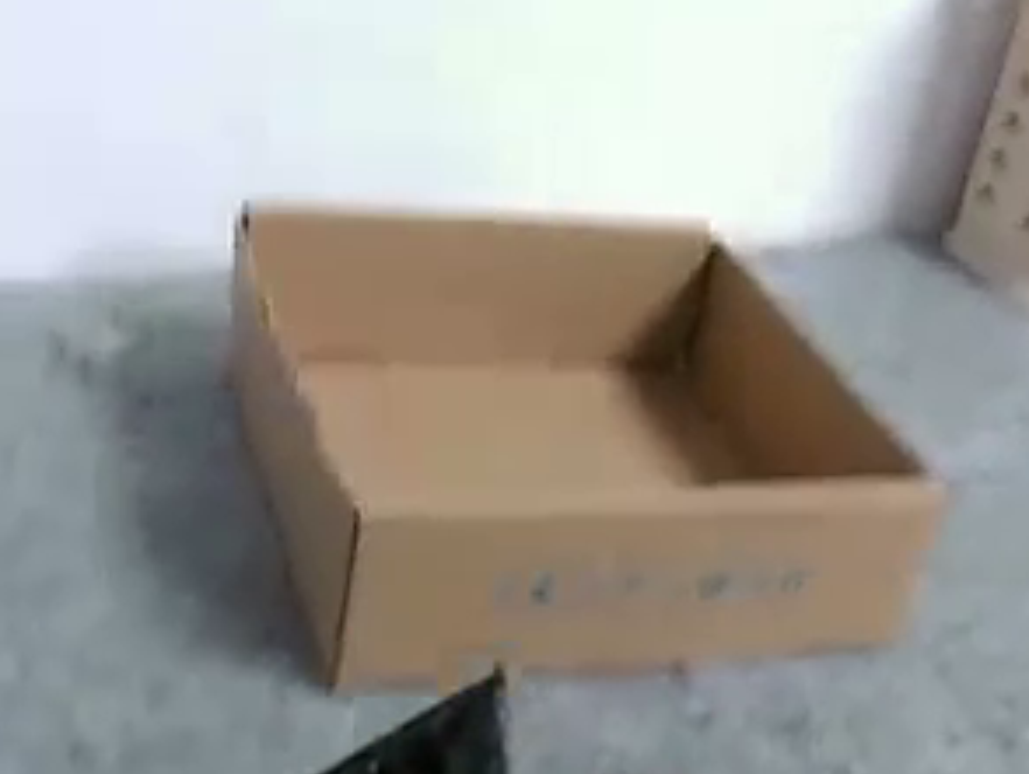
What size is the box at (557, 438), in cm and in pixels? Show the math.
Physical size ≈ 16.7 cm
Edge pixels: (253, 450), (886, 427)
Size in the image = sqrt((886 - 253)^2 + (450 - 427)^2) = 633 px
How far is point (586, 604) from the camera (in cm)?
36.5
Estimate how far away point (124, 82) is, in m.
0.472
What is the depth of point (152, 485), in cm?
41.1
